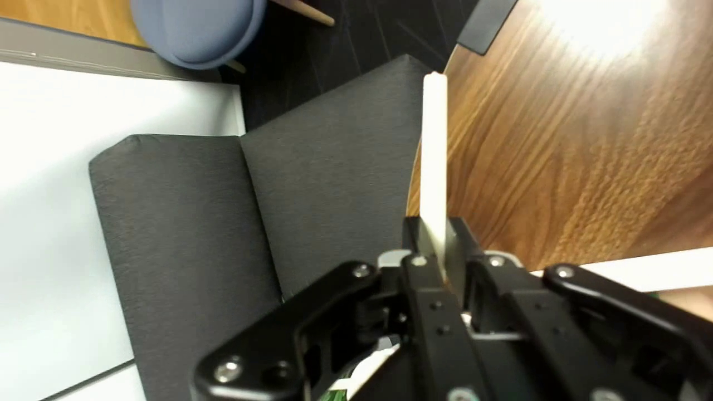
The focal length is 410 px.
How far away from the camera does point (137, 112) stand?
4.745ft

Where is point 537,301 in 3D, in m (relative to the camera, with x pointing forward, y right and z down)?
(0.100, 0.044, 0.024)

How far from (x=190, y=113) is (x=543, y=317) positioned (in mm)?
1727

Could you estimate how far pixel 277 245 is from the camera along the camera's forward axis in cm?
132.4

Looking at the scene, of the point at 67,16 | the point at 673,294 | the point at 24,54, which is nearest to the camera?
the point at 673,294

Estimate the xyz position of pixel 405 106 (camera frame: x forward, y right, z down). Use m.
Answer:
(1.038, 0.118, -0.244)

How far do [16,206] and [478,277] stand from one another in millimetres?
1355

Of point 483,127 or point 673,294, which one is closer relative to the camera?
point 673,294

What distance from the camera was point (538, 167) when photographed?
0.307 meters

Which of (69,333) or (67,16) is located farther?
(67,16)

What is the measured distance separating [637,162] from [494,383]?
259mm

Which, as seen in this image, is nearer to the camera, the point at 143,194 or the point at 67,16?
the point at 143,194

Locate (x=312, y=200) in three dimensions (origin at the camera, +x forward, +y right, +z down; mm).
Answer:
(1207, -139, -3)

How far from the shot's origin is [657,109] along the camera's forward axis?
266 mm

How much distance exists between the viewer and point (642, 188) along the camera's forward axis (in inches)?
10.84

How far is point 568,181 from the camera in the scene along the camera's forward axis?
29.8 centimetres

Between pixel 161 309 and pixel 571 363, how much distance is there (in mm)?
1229

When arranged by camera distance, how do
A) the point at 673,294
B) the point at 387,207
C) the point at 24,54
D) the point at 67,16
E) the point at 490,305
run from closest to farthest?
the point at 490,305 < the point at 673,294 < the point at 387,207 < the point at 24,54 < the point at 67,16

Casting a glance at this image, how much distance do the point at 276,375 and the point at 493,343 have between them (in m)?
0.049

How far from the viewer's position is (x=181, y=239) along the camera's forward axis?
3.758 ft

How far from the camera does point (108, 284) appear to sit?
122.2 centimetres

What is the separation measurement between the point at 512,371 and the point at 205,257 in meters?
1.186

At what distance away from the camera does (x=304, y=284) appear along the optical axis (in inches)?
50.52
